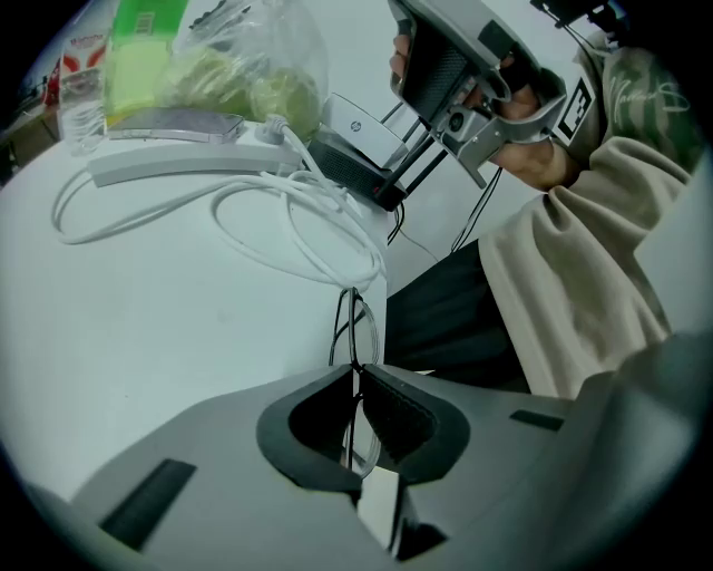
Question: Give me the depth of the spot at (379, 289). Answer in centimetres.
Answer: 17.5 centimetres.

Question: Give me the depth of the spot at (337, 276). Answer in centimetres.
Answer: 14.5 centimetres.

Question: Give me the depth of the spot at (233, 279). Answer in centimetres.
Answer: 10.0 centimetres.

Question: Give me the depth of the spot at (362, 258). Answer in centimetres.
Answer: 18.7 centimetres.

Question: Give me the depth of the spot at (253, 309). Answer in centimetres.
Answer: 9.9 centimetres.

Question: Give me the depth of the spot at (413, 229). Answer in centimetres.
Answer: 55.8 centimetres.

